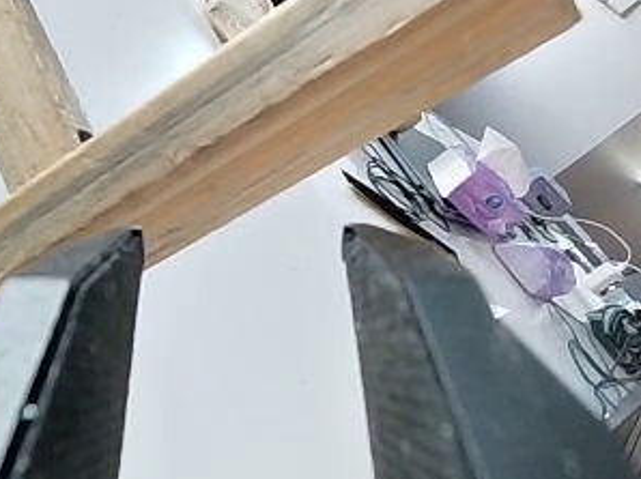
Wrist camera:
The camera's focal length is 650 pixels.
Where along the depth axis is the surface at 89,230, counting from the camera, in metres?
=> approx. 0.123 m
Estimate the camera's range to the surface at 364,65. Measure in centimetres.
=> approx. 10.3 cm
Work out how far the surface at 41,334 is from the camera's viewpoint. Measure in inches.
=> approx. 2.7 in
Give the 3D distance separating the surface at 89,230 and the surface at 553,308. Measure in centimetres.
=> approx. 95.7 cm
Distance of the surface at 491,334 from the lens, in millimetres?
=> approx. 74 mm
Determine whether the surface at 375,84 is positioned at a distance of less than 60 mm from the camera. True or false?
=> false
